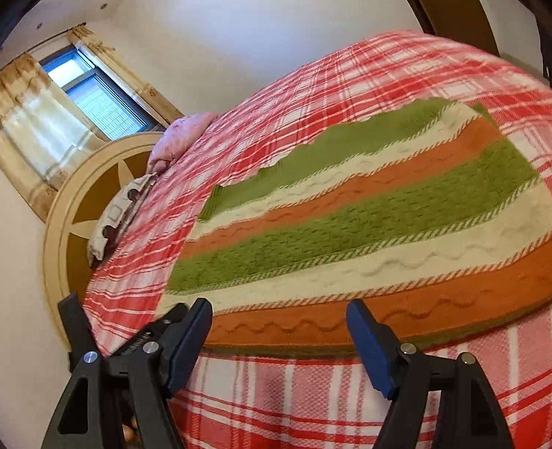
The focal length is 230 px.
[request] What's the depth of the spot at (145, 117) in this frame?
[reply] 1656 mm
[request] Depth-wise, the spot at (149, 354) or the spot at (309, 217): which comes first?
[reply] The spot at (149, 354)
[request] Is it the case that the spot at (167, 180) lies farther from the camera than the spot at (261, 393)?
[reply] Yes
[request] Estimate depth: the spot at (201, 136).
[reply] 1341 mm
[request] How far is the spot at (258, 408) from where the picture was taken?
[reply] 140 mm
[request] Find the distance between the spot at (309, 217) and the spot at (258, 408).
[reply] 174 mm
